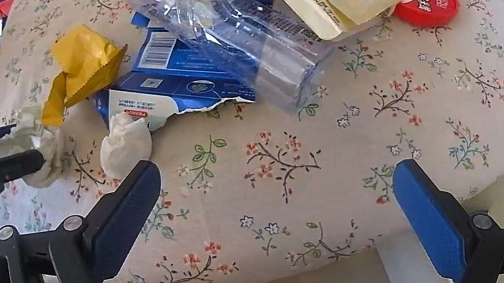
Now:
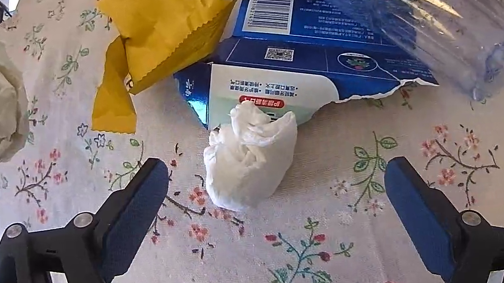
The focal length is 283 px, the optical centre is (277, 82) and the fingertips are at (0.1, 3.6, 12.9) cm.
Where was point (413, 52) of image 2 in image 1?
[240, 79]
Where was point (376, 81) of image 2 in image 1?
[204, 100]
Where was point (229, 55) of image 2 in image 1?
[122, 83]
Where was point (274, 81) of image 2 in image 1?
[142, 100]
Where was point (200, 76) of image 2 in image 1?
[105, 97]
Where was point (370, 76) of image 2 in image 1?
[201, 96]
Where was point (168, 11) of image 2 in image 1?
[89, 56]
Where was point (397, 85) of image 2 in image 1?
[218, 102]
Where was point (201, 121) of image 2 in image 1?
[106, 126]
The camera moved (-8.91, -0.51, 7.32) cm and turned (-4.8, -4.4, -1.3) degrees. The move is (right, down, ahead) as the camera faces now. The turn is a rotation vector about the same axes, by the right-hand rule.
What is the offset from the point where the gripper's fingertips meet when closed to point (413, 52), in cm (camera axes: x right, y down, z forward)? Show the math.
In image 1: (240, 79)
Lens distortion: too large to triangulate
Estimated depth ≈ 14.6 cm
Right of the camera ≈ 7.7 cm
Down from the camera ≈ -1.7 cm
From the fingertips = (right, down, depth) - fingertips = (7.7, -1.7, 14.6) - (0.1, 3.6, 12.9) = (7.6, -5.3, 1.7) cm
Between the fingers? no
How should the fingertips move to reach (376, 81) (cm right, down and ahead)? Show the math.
In image 1: (204, 100)
Lens distortion: small
With the camera's turn undone = (204, 100) rotated by (4.8, 4.4, 1.3) degrees = (227, 75)
Shift in x = 227 - 376 = -149 px
Pixels from centre = 227 - 277 = -50 px
Depth = (focal length · move right - pixels from centre · move ahead) / shift = (283 · (-8.91) - (-50) · 7.32) / (-149) = (-2521.53 - (-366)) / (-149) = -2155.53 / (-149) = 14.5 cm
Right of the camera ≈ 5.2 cm
Down from the camera ≈ 0.0 cm
From the fingertips = (right, down, depth) - fingertips = (5.2, 0.0, 14.5) - (0.1, 3.6, 12.9) = (5.1, -3.6, 1.6) cm
Between the fingers? no
